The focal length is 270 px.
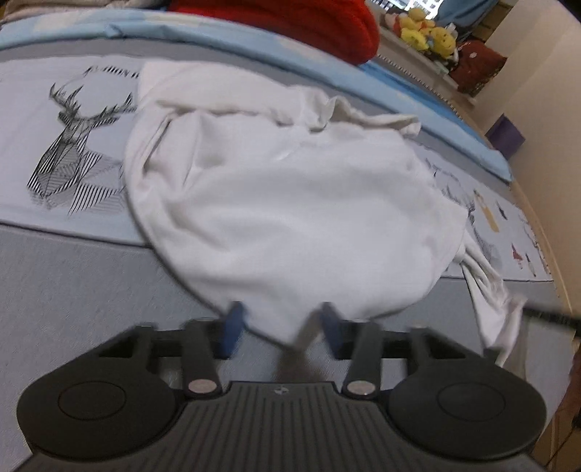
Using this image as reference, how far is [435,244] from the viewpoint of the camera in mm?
272

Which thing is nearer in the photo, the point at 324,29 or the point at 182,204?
the point at 182,204

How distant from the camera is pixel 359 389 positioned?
5.9 centimetres

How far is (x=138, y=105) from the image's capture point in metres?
0.240

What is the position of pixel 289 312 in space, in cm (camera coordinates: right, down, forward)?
(0.4, 4.7, 17.8)

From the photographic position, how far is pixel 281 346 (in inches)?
6.95

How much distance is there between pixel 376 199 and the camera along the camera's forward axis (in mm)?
253

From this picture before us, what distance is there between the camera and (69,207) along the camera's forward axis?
0.519ft

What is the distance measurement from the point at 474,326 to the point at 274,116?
380 mm

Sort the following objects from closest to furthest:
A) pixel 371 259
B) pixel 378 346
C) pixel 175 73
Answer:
pixel 378 346 → pixel 371 259 → pixel 175 73

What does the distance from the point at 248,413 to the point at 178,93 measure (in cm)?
32.9

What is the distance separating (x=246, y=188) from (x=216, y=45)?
0.379m

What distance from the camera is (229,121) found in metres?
0.243

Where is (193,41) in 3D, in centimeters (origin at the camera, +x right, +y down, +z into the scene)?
(-16.4, -36.5, 36.6)

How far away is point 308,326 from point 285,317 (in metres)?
0.018

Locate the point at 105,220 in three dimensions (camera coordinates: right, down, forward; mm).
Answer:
(-133, -17, 168)

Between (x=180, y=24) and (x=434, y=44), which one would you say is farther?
(x=434, y=44)

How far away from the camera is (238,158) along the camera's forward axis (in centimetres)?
21.4

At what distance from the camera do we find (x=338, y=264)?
19.8 centimetres

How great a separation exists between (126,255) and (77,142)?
136 mm

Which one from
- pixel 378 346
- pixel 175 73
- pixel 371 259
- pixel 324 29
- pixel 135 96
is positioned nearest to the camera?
pixel 378 346

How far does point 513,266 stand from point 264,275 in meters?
0.605
